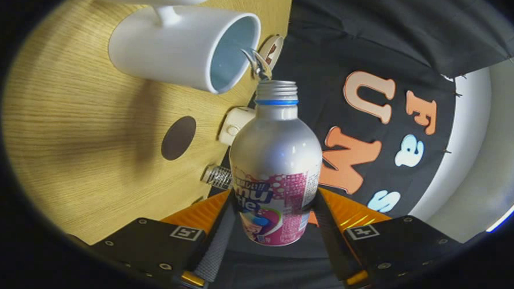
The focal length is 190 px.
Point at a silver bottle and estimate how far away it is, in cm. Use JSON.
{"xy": [276, 148], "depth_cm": 10.7}
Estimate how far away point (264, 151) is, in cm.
10.7
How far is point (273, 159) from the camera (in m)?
0.105
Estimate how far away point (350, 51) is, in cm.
70.3
